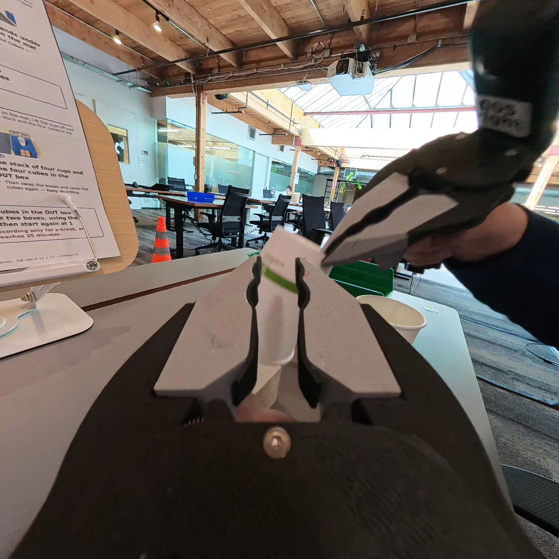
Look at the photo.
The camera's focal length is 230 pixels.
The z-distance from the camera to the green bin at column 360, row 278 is 595mm.
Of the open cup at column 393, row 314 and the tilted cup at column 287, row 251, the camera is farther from the open cup.
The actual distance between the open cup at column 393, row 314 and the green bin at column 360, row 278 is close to 282mm.
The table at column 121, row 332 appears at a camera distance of 359mm.
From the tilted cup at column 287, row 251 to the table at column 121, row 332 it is 316mm.
